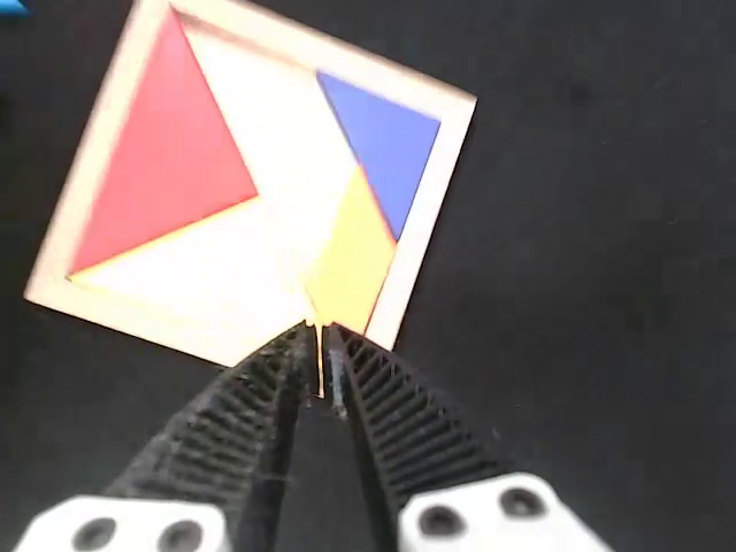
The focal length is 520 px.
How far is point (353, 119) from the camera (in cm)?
18.6
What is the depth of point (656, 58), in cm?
20.1
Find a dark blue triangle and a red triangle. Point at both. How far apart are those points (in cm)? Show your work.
Dark blue triangle: at (389, 137), depth ≈ 18.6 cm
Red triangle: at (177, 171), depth ≈ 17.9 cm
Gap across the image ≈ 7.4 cm
Depth gap = 18.6 − 17.9 = 0.7 cm
Straight-line distance = √(gap across the image² + depth gap²) = √(7.4² + 0.7²) = 7.4 cm
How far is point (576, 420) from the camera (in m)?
0.198
